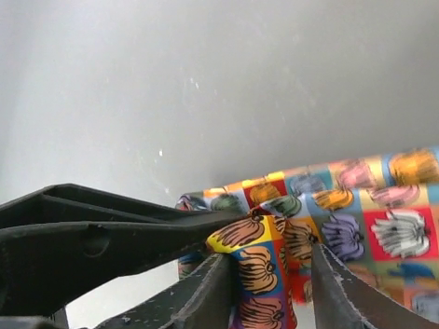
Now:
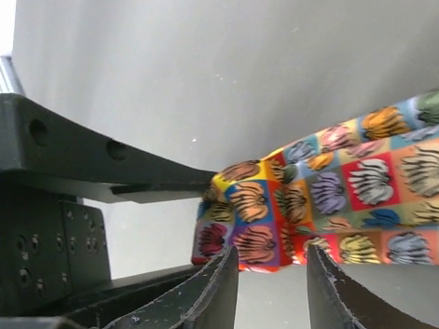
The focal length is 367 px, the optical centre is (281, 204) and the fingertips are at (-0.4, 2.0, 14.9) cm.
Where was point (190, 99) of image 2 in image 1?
[156, 105]
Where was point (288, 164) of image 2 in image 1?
[290, 194]
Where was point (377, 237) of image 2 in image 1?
[400, 293]
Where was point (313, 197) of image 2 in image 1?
[325, 238]
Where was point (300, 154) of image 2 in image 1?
[306, 185]
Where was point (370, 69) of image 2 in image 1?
[393, 98]
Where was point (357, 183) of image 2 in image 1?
[383, 232]
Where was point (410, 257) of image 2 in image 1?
[438, 316]
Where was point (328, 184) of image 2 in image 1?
[344, 227]
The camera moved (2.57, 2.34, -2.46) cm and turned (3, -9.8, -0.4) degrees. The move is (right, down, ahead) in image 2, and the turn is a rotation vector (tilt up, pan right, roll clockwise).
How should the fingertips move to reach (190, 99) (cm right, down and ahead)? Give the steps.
Match in image 1: (156, 105)
Lens distortion: small
Without the rotation = (156, 105) rotated by (-3, 9.8, 0.4) degrees = (224, 128)
Shift in x = 224 − 190 = 34 px
Pixels from centre = 224 − 281 = -57 px
Depth = (focal length × move right − pixels from centre × move ahead) / shift = (367 × 2.57 − (-57) × (-2.46)) / 34 = (943.19 − 140.22) / 34 = 802.97 / 34 = 23.6 cm
Right of the camera = (x − centre x) × depth / focal length = (190 − 281) × 23.6 / 367 = -5.9 cm
Down from the camera = (y − centre y) × depth / focal length = (99 − 204) × 23.6 / 367 = -6.8 cm
From the fingertips = (right, down, depth) − fingertips = (-5.9, -6.8, 23.6) − (-0.4, 2.0, 14.9) = (-5.5, -8.8, 8.7) cm
Between the fingers? no
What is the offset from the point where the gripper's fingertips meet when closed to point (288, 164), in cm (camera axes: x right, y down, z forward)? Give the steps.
Match in image 1: (290, 194)
Lens distortion: small
Without the rotation = (290, 194) rotated by (-3, 9.8, 0.4) degrees = (354, 214)
Shift in x = 354 − 288 = 66 px
Pixels from centre = 354 − 281 = 73 px
Depth = (focal length × move right − pixels from centre × move ahead) / shift = (367 × 2.57 − 73 × (-2.46)) / 66 = (943.19 − (-179.58)) / 66 = 1122.77 / 66 = 17.0 cm
Right of the camera = (x − centre x) × depth / focal length = (288 − 281) × 17.0 / 367 = 0.3 cm
Down from the camera = (y − centre y) × depth / focal length = (164 − 204) × 17.0 / 367 = -1.9 cm
From the fingertips = (right, down, depth) − fingertips = (0.3, -1.9, 17.0) − (-0.4, 2.0, 14.9) = (0.7, -3.9, 2.1) cm
Between the fingers? no
